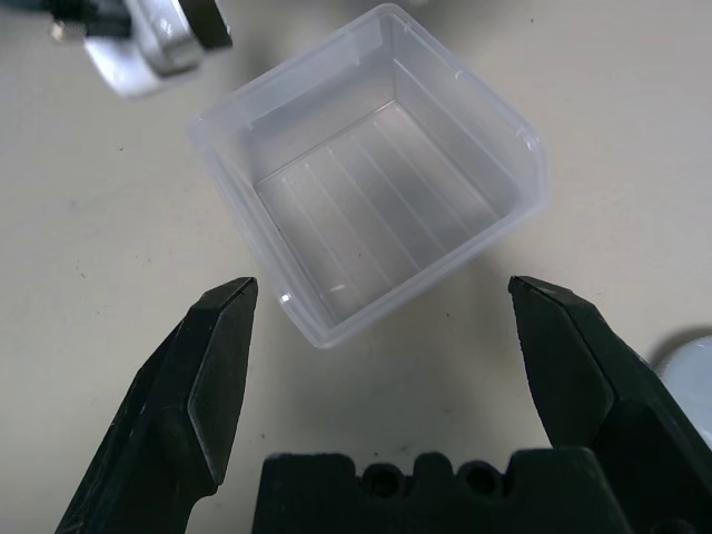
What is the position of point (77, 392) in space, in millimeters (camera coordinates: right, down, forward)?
(-99, 46, 158)

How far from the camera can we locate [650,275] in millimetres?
143

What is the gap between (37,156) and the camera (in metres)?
0.21

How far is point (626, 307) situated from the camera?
5.55 inches

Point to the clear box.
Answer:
(367, 167)

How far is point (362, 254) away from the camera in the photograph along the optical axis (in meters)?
0.17

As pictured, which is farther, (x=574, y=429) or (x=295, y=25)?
(x=295, y=25)

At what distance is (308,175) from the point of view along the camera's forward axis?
18.3 centimetres

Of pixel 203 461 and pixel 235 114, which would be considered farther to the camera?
pixel 235 114

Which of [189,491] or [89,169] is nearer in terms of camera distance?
[189,491]

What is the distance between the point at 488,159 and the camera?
0.522 ft

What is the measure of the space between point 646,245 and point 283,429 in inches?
5.41

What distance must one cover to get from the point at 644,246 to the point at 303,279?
0.12m

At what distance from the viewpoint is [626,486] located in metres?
0.08

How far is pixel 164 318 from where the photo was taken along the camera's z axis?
162 millimetres

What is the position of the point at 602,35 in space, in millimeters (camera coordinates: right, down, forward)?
(105, -96, 180)

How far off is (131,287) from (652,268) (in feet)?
0.62

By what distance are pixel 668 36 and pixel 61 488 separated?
0.28 m
